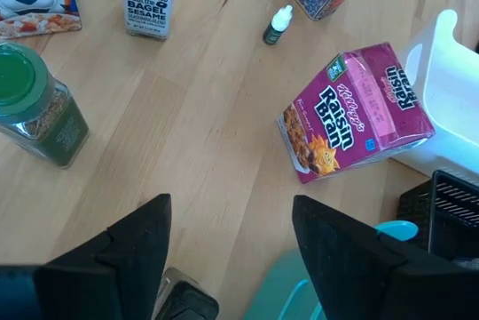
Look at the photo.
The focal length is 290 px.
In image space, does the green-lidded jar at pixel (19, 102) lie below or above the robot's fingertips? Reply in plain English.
The green-lidded jar at pixel (19, 102) appears above the robot's fingertips in the photo.
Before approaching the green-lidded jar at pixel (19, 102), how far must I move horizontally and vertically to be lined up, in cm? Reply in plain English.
The move is 11.0 cm to the left and 3.0 cm up.
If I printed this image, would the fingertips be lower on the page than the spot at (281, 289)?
No.
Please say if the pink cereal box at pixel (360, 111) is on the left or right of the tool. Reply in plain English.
Right, no doubt.
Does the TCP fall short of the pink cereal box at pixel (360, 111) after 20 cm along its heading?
no
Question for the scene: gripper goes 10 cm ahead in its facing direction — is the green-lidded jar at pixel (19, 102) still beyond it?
no
